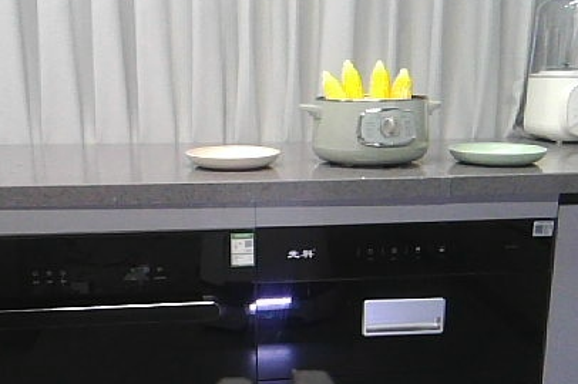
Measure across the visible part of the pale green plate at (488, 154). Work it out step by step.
Actual size ≈ 17.8 cm
Opposite edges: (452, 154), (544, 154)
Apparent size = 544 - 452 = 92 px
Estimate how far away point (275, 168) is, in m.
1.450
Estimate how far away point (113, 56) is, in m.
1.827
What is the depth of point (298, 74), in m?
1.876
